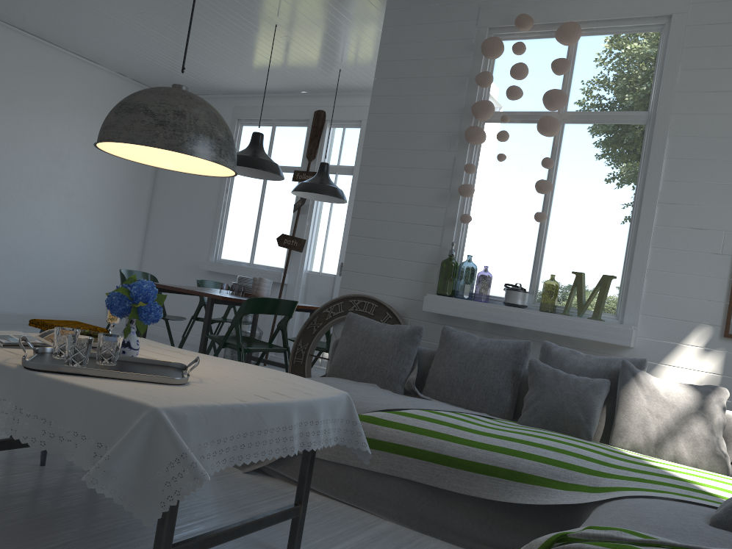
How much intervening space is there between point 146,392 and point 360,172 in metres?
3.56

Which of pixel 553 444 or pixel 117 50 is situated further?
pixel 117 50

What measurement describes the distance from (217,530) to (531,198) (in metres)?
3.34

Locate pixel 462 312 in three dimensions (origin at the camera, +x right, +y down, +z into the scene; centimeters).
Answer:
(70, 28, 470)

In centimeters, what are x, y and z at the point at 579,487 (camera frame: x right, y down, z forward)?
(98, 98, 298)

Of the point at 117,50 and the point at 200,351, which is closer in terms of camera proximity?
the point at 200,351

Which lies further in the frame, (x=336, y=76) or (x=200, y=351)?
(x=336, y=76)

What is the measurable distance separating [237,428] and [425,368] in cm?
232

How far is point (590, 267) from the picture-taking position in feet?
14.8

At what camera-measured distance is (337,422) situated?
9.44 feet

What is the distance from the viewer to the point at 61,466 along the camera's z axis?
11.2 ft

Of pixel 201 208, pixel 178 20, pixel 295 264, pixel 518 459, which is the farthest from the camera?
pixel 201 208

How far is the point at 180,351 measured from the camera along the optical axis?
3311 mm

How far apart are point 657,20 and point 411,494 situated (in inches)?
138

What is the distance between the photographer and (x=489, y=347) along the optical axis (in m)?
4.25

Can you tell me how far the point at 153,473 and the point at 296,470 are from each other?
1766 millimetres

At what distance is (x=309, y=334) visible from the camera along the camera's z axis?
5.43m

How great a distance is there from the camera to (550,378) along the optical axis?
12.7 feet

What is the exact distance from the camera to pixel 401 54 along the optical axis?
5383 mm

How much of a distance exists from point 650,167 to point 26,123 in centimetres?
752

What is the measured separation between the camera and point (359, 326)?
4657 millimetres

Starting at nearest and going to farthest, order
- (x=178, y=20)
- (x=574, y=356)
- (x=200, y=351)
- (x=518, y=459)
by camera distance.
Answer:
(x=518, y=459), (x=574, y=356), (x=200, y=351), (x=178, y=20)

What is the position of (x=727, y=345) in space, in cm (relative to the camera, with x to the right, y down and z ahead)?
(222, 43, 398)
